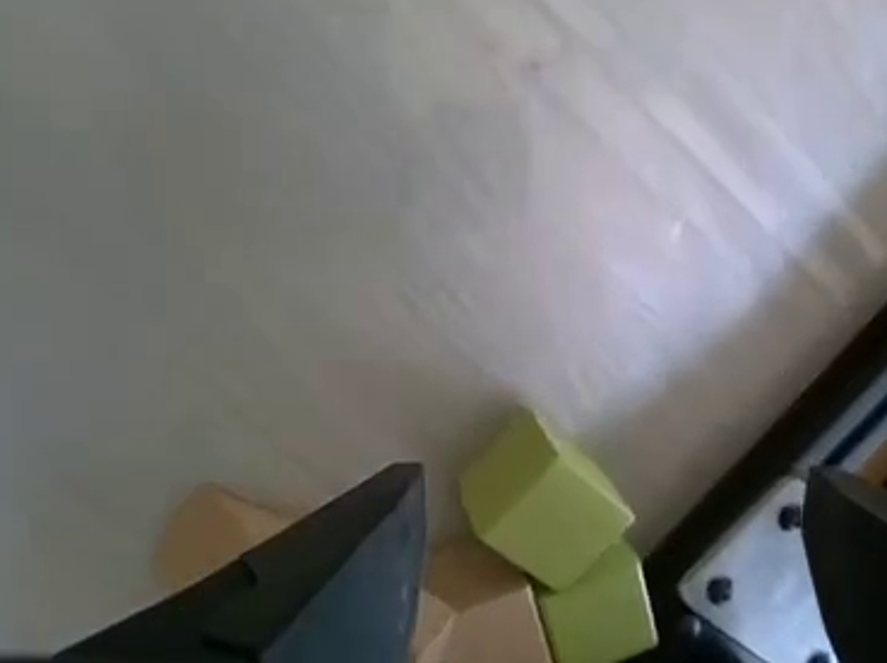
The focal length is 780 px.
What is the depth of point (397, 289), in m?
0.20
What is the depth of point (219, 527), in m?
0.21
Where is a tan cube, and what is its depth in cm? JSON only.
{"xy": [222, 524], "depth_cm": 20.7}
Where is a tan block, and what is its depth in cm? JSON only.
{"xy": [498, 654], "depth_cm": 21.1}
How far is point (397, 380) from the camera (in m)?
0.21
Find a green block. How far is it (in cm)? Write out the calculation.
Position in the image: (546, 512)
Edge pixels: (486, 452), (598, 558)
Apparent size = √((598 - 486)² + (558 - 452)²) = 154 px
True size ≈ 4.1 cm
Depth = focal length · true size / apparent size = 780 · 4.1 / 154 = 20.8 cm
